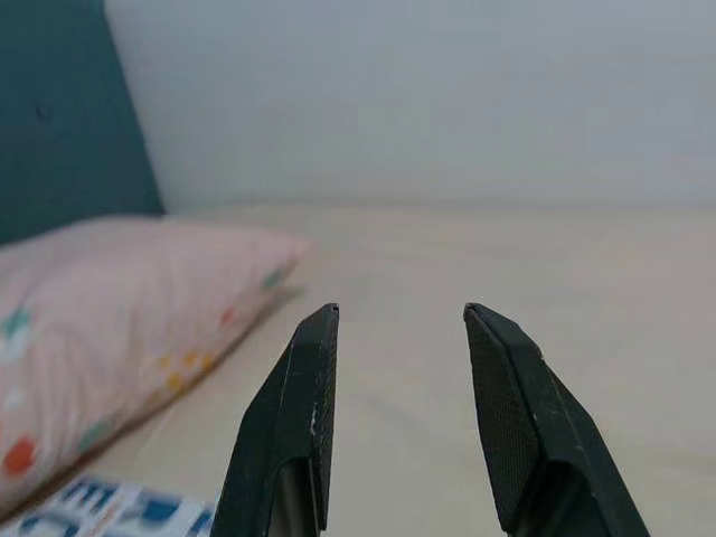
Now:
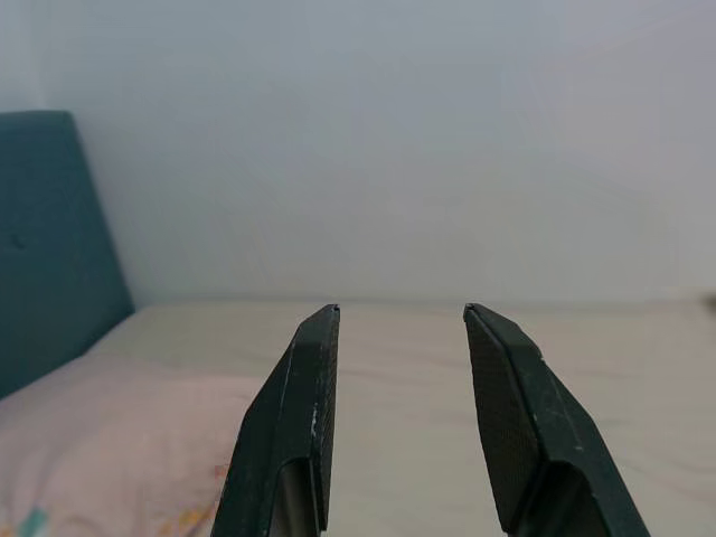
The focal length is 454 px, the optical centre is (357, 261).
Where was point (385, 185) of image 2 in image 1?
[431, 64]
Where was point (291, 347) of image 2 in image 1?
on the gripper
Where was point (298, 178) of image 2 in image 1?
[335, 59]
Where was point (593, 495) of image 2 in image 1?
on the gripper
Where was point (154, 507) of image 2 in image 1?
[151, 336]
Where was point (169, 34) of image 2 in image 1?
out of view
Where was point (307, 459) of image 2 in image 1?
on the gripper
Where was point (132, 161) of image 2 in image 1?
[163, 45]
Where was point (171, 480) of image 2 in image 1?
[172, 314]
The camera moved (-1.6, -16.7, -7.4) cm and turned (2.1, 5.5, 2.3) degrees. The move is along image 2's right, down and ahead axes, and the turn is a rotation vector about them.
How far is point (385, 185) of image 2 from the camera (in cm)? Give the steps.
In image 1: (431, 64)
Lens distortion: small
With the camera's turn undone = (431, 64) rotated by (-2.1, -5.5, -2.3) degrees = (379, 83)
Disparity in y = 83 - 185 = -102 px
Pixels from centre = 83 - 261 = -178 px
Depth = (focal length * move down - pixels from centre * move ahead) / disparity = (454 * (-16.7) - (-178) * (-7.4)) / (-102) = (-7581.8 - 1317.2) / (-102) = -8899 / (-102) = 87.2 cm
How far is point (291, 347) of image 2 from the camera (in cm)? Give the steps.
In image 1: it moves with the camera, so can't triangulate
Depth ≈ 8.7 cm
